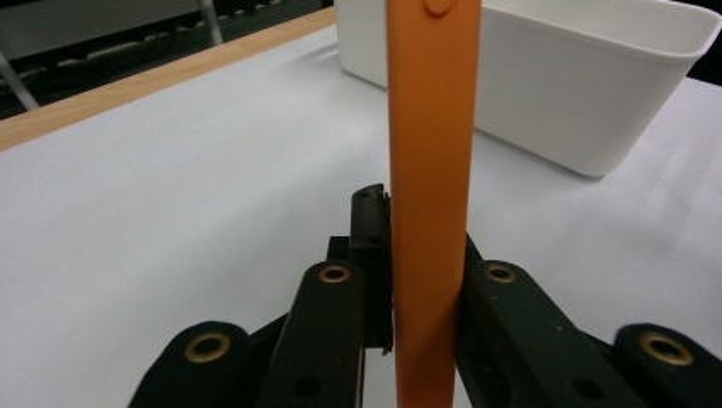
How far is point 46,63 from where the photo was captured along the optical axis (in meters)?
1.621

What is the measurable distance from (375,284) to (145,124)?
300 millimetres

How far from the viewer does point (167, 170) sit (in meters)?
0.268

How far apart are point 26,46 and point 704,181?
1.777m

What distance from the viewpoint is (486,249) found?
0.728 feet

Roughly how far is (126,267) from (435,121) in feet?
0.702

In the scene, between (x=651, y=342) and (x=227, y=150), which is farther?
(x=227, y=150)

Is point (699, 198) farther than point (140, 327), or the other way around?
point (699, 198)

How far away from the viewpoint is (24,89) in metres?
1.272

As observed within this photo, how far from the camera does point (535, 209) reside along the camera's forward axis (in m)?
0.245

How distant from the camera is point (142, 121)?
0.312 m

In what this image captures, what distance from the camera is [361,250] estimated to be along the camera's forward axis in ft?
0.290

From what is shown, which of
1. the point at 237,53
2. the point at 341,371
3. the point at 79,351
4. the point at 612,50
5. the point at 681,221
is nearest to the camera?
the point at 341,371

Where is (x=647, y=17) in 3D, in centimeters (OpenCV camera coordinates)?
(20.8, -13.4, 26.4)

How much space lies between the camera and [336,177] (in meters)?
0.265

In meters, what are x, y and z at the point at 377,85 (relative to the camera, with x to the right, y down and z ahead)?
(0.017, -0.114, 0.357)

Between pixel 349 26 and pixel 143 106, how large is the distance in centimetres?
19.8

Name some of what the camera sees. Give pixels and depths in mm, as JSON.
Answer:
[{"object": "case", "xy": [431, 153], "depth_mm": 62}, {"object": "white tray", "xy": [588, 94], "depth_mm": 228}]
